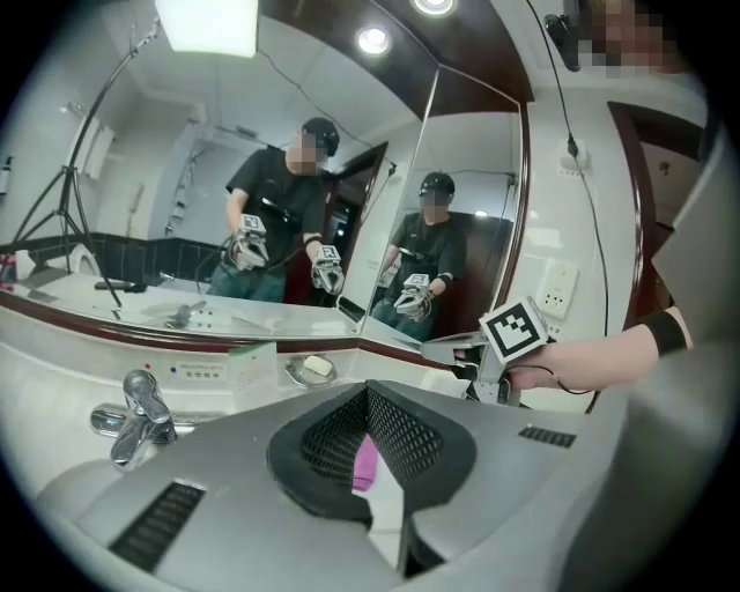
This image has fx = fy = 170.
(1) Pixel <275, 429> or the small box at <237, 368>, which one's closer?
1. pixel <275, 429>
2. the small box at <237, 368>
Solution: 1
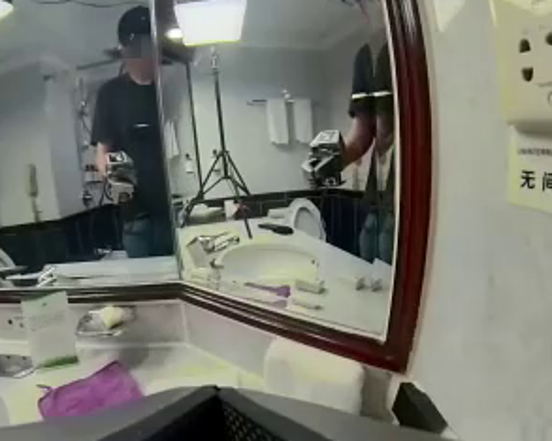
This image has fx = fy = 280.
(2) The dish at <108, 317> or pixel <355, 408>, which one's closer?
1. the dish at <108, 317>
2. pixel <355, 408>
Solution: 2
